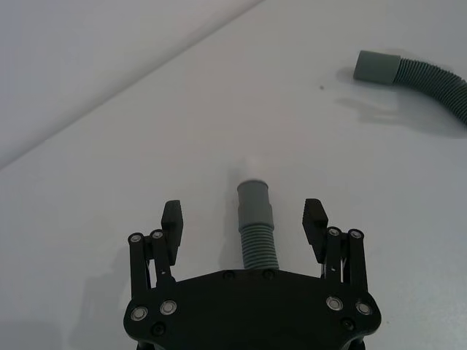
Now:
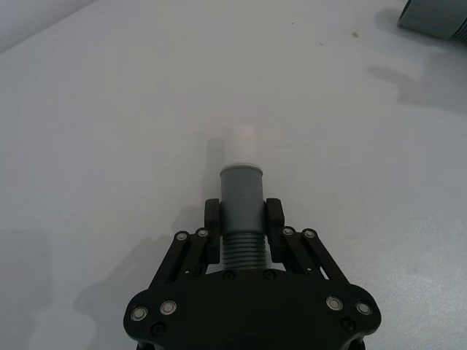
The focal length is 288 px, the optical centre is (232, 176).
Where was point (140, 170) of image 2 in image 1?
[166, 196]
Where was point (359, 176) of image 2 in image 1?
[330, 188]
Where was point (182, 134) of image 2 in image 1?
[196, 169]
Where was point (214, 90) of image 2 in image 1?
[218, 136]
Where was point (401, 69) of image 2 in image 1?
[359, 108]
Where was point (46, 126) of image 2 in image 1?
[98, 172]
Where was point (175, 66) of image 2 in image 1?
[189, 123]
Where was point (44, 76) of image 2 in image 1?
[97, 138]
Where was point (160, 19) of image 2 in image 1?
[177, 92]
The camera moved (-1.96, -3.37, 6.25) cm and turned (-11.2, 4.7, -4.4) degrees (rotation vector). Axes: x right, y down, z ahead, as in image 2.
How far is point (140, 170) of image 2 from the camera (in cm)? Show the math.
Match in image 1: (166, 196)
Lens distortion: small
Without the rotation = (166, 196) rotated by (11.2, -4.7, 4.4) degrees = (141, 133)
Parallax in y = 133 - 170 = -37 px
Pixels from centre = 133 - 176 = -43 px
Depth = (focal length × move down - pixels from centre × move ahead) / parallax = (288 × (-3.37) - (-43) × 6.25) / (-37) = (-970.56 - (-268.75)) / (-37) = -701.81 / (-37) = 19.0 cm
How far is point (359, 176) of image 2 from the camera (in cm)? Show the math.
Match in image 1: (330, 188)
Lens distortion: small
Without the rotation = (330, 188) rotated by (11.2, -4.7, 4.4) degrees = (306, 138)
Parallax in x = 306 - 359 = -53 px
Pixels from centre = 306 - 232 = 74 px
Depth = (focal length × move right - pixels from centre × move ahead) / parallax = (288 × (-1.96) - 74 × 6.25) / (-53) = (-564.48 - 462.5) / (-53) = -1026.98 / (-53) = 19.4 cm
